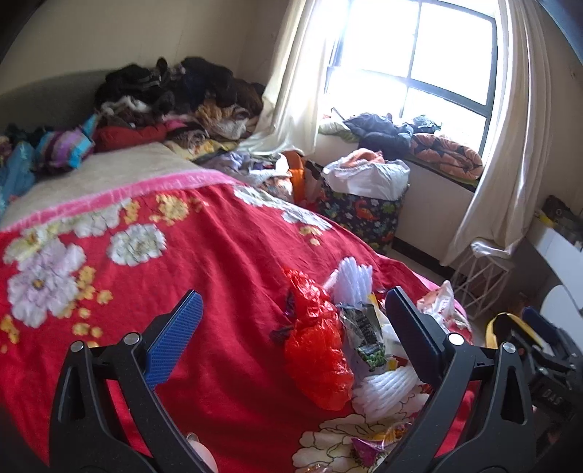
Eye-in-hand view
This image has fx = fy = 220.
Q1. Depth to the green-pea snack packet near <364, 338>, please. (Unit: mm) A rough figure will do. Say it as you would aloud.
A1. one hundred eighty-two millimetres

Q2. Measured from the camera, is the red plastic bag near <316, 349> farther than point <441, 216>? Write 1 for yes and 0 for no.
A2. 0

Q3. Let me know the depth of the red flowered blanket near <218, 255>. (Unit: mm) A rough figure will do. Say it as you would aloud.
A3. three hundred nineteen millimetres

